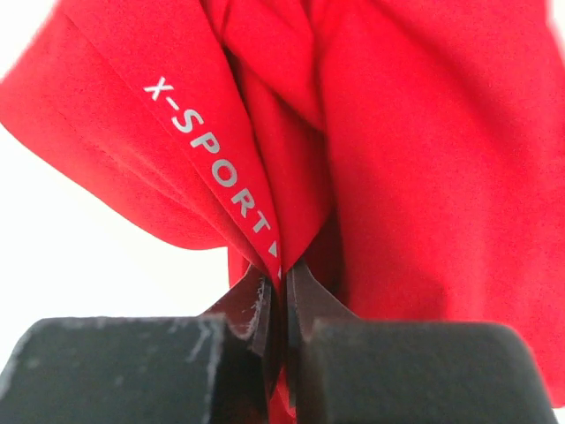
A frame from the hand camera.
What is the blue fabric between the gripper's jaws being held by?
The fabric is red, not blue, and it is pinched between two dark gripper fingers.
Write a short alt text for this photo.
Red fabric with white X-SPORT lettering, pinched between two dark gripper fingers against a white background.
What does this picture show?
A close view of a gripper with two dark fingers holding a bunched piece of red cloth that has white lettering on it, in front of a plain white background.
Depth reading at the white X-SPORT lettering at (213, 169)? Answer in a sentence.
The camera is separated from the white X-SPORT lettering at (213, 169) by 10.8 cm.
